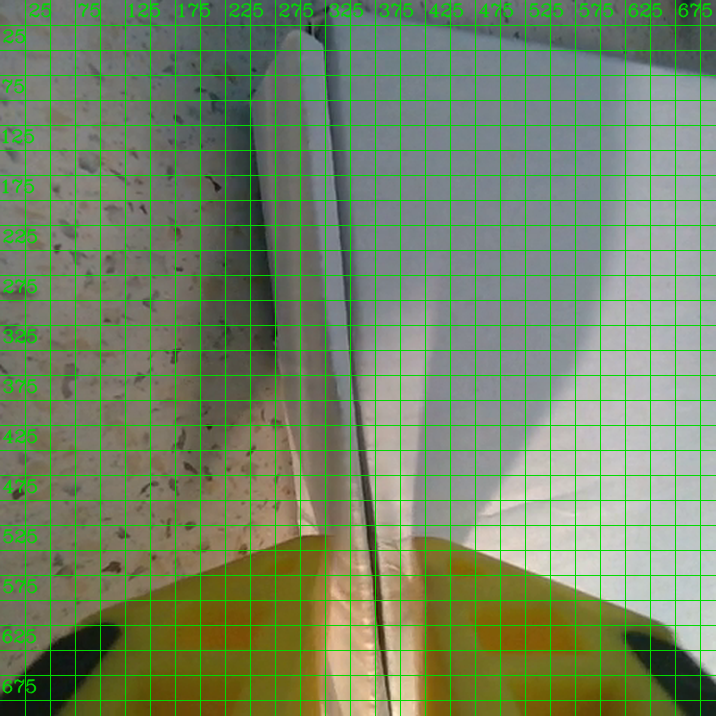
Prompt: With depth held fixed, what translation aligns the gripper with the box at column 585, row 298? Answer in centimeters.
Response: The move is 4.8 centimetres to the right and 2.6 centimetres up.

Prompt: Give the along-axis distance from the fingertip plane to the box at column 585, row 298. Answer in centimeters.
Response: The box at column 585, row 298: 5.4 centimetres.

